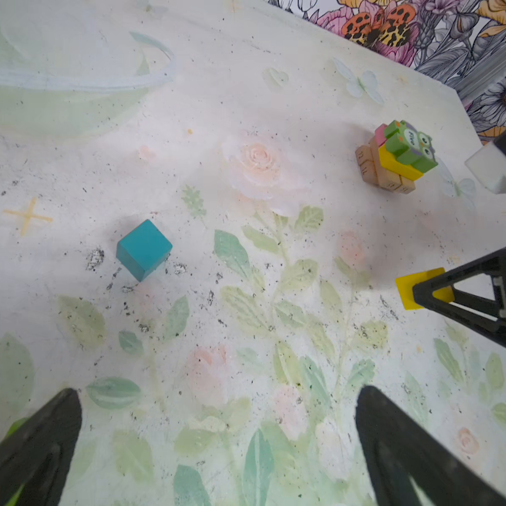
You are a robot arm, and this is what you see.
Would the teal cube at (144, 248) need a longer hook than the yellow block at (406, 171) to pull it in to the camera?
no
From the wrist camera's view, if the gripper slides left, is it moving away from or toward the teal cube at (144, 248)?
toward
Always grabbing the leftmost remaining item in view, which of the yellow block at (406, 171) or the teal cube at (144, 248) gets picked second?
the yellow block
